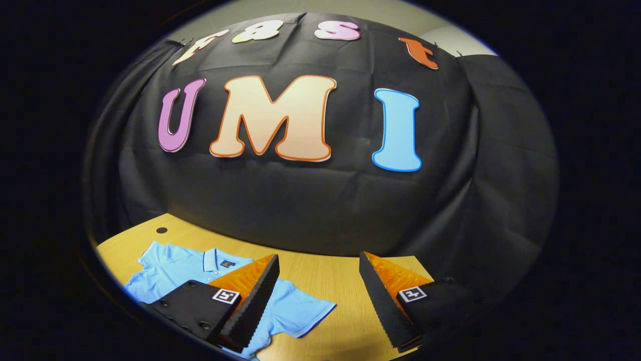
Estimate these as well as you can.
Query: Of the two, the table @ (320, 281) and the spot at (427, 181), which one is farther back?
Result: The spot at (427, 181).
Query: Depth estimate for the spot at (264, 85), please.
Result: 14.4 inches.
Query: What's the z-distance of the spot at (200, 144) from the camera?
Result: 15.0 inches.
